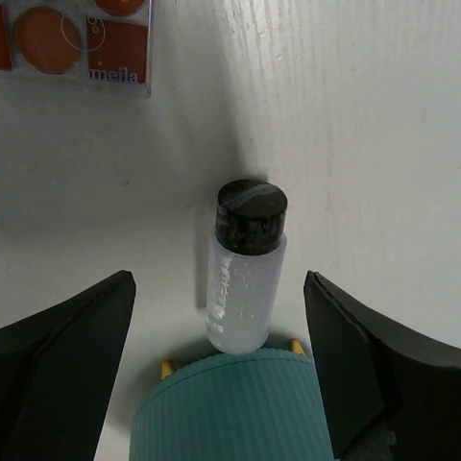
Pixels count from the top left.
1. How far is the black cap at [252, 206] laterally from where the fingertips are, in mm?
13 mm right.
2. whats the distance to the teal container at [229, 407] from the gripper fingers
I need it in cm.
9.2 cm.
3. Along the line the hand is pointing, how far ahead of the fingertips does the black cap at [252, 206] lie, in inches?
0.9 in.
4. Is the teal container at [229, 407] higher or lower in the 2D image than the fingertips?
Lower.
